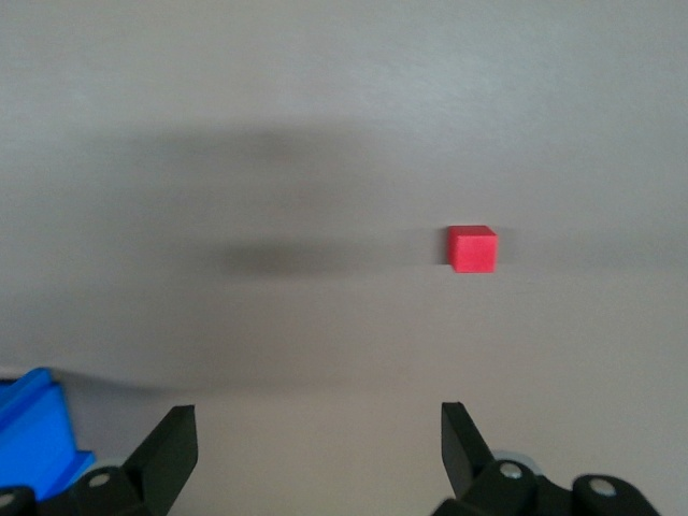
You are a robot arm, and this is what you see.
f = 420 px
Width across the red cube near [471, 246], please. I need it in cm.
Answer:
My estimate is 4.5 centimeters.
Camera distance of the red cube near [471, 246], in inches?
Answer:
14.5 inches or so.
